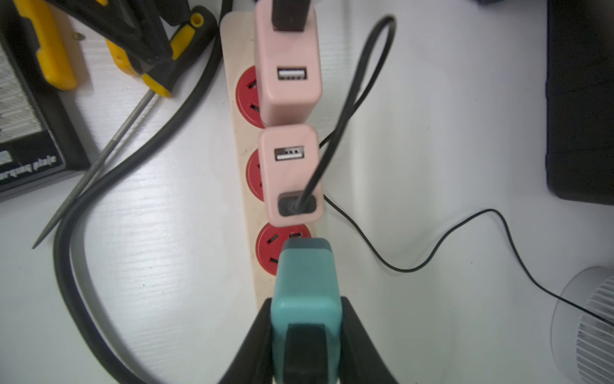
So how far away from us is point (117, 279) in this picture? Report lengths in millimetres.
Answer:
About 146 mm
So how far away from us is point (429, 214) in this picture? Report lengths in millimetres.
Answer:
About 203 mm
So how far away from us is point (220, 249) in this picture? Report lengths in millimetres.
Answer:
About 161 mm
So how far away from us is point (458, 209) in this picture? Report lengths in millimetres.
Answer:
About 211 mm
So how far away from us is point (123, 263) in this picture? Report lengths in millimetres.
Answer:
About 147 mm
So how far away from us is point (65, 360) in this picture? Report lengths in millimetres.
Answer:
About 142 mm
